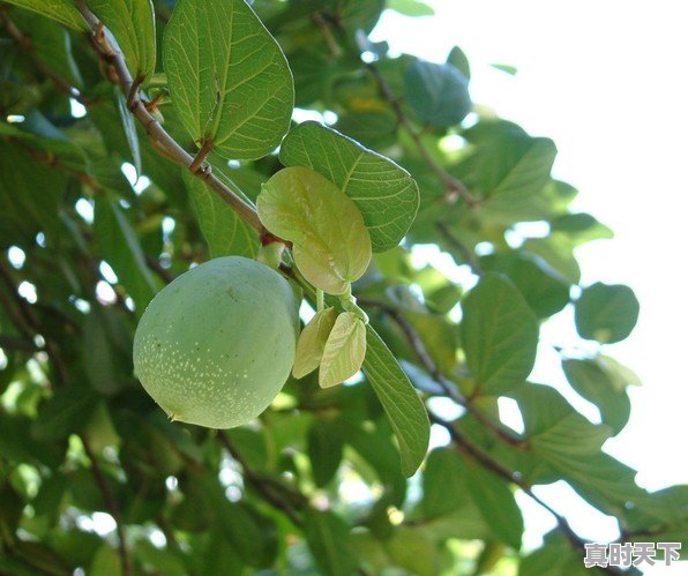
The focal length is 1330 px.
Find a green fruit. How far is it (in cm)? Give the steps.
Pixel: (218, 342)
Edges: (165, 411), (274, 270)
Size in the image = sqrt((274 - 165)**2 + (411 - 270)**2) = 178 px
Physical size ~ 5.6 cm
Distance = focal length * physical size / size in the image = 1330 * 5.6 / 178 = 41.8 cm
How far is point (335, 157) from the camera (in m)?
0.434
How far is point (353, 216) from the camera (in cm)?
44.1
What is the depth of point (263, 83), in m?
0.449
